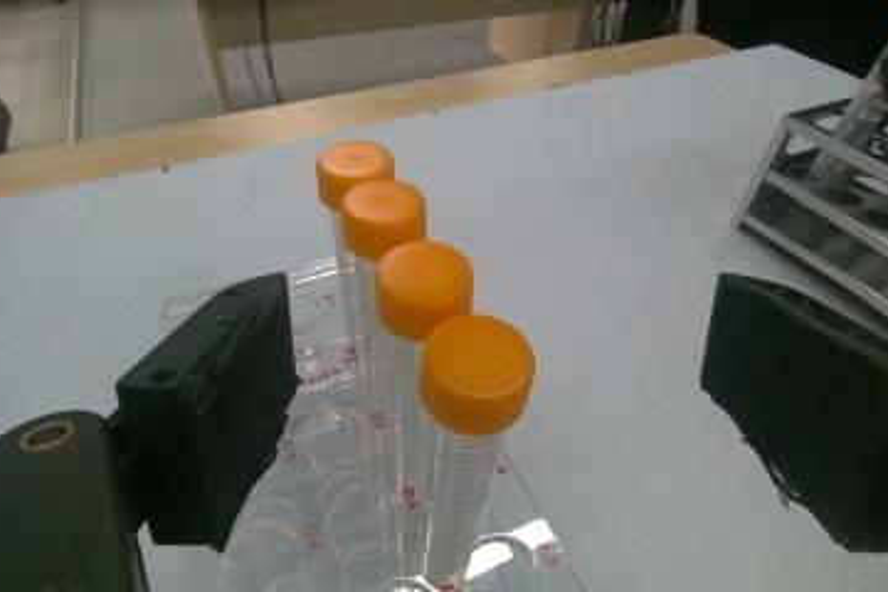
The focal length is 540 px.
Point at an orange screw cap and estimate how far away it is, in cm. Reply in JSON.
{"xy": [353, 161], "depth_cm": 14.1}
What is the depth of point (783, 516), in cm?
20.0
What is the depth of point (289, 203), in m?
0.329
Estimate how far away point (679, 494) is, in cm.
20.5
